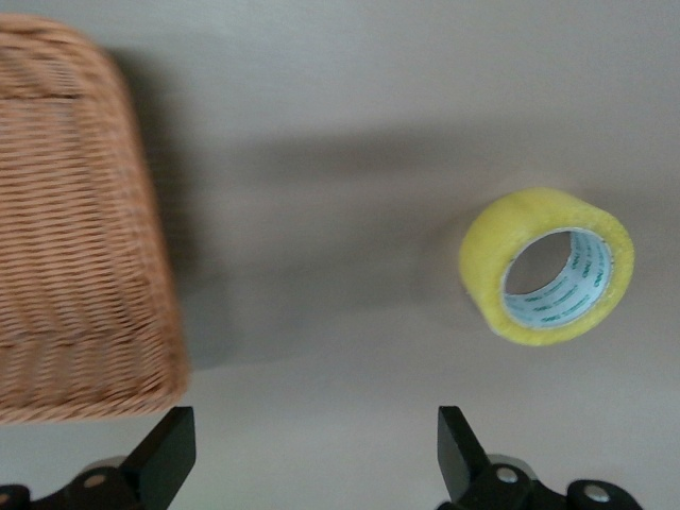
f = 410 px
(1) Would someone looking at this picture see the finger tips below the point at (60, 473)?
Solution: No.
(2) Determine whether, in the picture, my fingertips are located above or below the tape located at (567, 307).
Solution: Below.
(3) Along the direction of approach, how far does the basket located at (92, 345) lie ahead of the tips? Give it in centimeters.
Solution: Approximately 14.9 centimeters.
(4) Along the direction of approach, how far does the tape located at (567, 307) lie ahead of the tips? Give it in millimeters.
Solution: Approximately 150 millimeters.
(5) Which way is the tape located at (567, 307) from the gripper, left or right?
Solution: Right.
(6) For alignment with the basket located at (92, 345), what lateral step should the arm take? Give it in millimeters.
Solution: Left by 183 millimeters.
